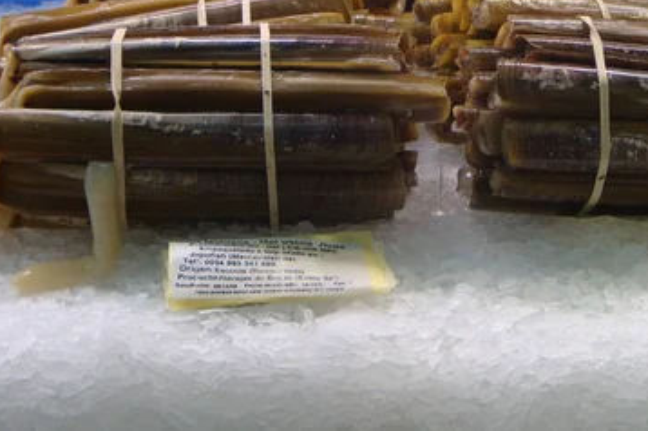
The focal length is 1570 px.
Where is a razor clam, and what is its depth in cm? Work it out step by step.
Location: (236, 91)
Edges: (15, 87), (446, 95)
Apparent size = sqrt((446 - 15)^2 + (95 - 87)^2) = 431 px
Actual size: about 15.3 cm
Distance = focal length * actual size / apparent size = 1570 * 15.3 / 431 = 55.7 cm
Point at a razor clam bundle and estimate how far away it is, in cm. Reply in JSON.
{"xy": [189, 116], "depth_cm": 55.5}
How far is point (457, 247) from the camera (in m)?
0.576
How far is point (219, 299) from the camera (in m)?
0.538
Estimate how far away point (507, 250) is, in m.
0.574
